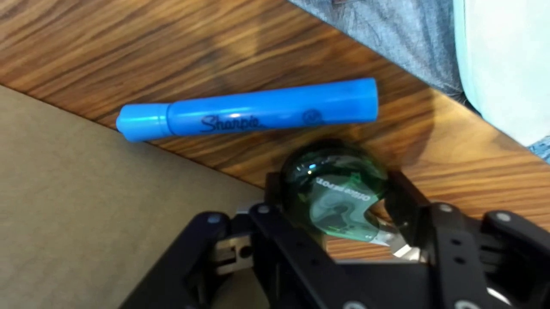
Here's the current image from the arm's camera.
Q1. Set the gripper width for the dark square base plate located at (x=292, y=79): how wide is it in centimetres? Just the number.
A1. no dark square base plate visible

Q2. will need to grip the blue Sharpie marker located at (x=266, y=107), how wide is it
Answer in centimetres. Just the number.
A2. 1.7

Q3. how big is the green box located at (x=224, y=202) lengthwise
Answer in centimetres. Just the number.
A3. not in this picture

